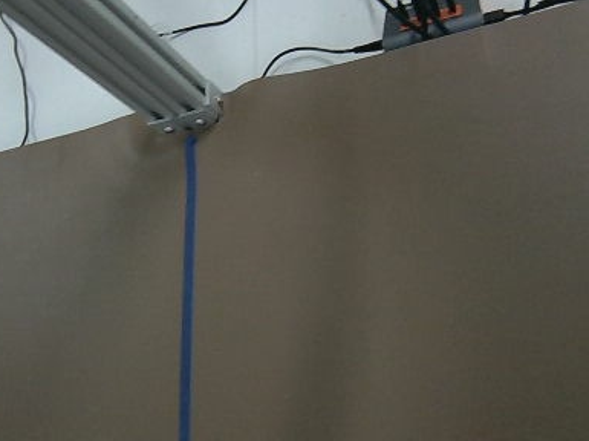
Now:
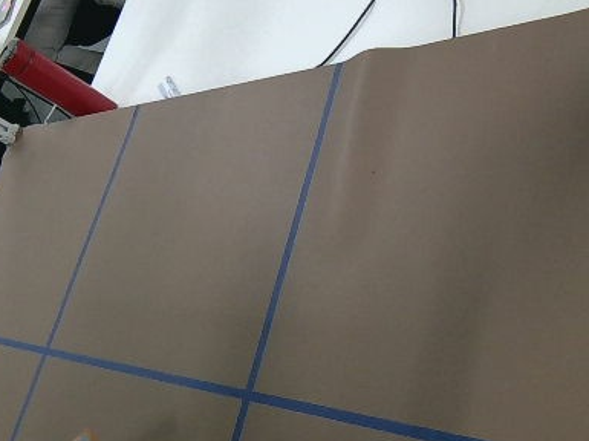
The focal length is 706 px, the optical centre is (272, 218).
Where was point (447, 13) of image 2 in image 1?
[20, 111]
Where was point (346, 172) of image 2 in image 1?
out of view
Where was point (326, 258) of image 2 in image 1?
out of view
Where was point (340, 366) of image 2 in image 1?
out of view
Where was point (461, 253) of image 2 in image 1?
[9, 375]
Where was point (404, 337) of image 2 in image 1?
out of view
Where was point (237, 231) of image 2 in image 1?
out of view
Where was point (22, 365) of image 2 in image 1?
out of view
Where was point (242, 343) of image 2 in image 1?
out of view
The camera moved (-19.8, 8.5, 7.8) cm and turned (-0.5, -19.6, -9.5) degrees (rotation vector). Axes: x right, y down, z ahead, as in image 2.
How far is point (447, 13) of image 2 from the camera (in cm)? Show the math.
Match in image 1: (20, 111)
Lens distortion: small
With the camera's turn undone = (20, 111) rotated by (0.5, 19.6, 9.5) degrees = (290, 92)
Disparity in x = 290 - 447 = -157 px
Pixels from centre = 290 - 272 = 18 px
Depth = (focal length × move right - pixels from centre × move ahead) / disparity = (706 × (-19.8) - 18 × 7.8) / (-157) = (-13978.8 - 140.4) / (-157) = -14119.2 / (-157) = 89.9 cm
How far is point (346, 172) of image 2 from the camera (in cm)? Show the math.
Match in image 1: out of view, so can't triangulate
Estimated depth ≈ 75.8 cm
